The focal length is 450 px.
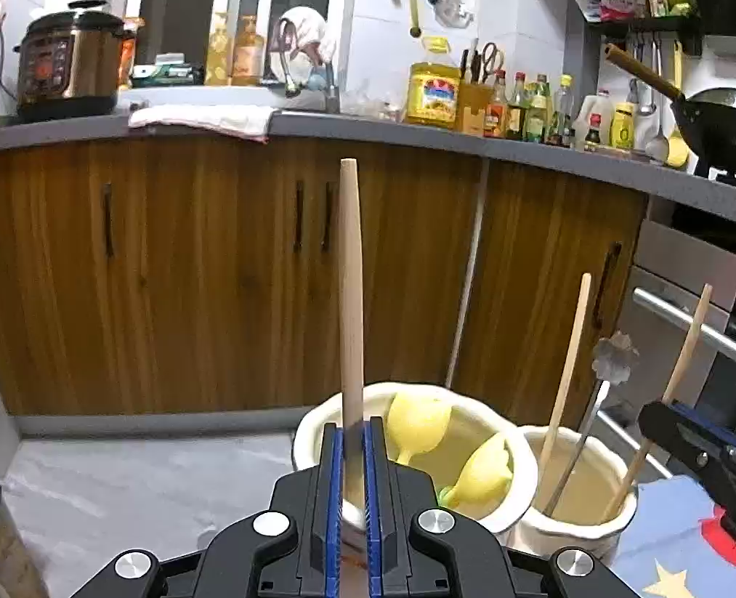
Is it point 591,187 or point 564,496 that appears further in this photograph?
point 591,187

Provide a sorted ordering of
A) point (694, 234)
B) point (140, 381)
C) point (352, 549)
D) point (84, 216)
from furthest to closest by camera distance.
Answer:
point (140, 381) > point (84, 216) > point (694, 234) > point (352, 549)

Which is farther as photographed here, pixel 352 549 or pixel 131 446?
pixel 131 446

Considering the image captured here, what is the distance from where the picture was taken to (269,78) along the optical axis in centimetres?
134.4

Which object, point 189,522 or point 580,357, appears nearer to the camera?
point 580,357

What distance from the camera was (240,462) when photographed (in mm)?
1024

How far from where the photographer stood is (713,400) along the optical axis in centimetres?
47.6

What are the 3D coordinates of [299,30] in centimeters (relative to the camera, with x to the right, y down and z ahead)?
(-18.1, -74.2, 106.4)

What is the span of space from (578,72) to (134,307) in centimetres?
149.3

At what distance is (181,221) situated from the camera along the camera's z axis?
2.820ft

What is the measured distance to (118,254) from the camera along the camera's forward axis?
83.5 centimetres

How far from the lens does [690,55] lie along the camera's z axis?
2.865 feet

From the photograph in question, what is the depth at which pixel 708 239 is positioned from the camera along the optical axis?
527 millimetres

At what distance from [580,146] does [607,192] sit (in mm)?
641

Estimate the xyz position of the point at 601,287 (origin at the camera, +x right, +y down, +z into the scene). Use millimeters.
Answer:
(388, -24, 672)

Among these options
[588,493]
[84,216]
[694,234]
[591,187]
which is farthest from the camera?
[84,216]

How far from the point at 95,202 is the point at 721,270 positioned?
1.092 meters

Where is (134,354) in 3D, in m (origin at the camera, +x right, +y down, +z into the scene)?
(-0.538, 0.121, 0.926)

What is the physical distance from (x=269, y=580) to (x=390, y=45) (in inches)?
62.58

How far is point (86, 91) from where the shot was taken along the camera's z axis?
79.7 centimetres

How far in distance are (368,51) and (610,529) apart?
5.005 feet

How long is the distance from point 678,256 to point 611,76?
3.313 ft

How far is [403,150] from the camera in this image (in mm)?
953
